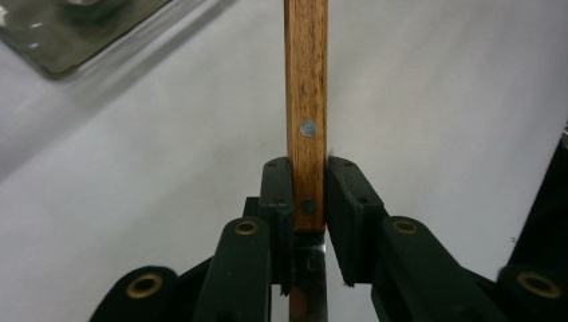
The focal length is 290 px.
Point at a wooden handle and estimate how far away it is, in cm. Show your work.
Position in the image: (314, 69)
Edges: (287, 116), (326, 116)
Span in pixels = 326 - 287 = 39 px
Actual span ≈ 1.2 cm
Distance = focal length · actual span / span in pixels = 290 · 1.2 / 39 = 8.9 cm
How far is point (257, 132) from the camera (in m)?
0.159
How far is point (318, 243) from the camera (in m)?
0.089
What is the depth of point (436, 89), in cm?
18.7
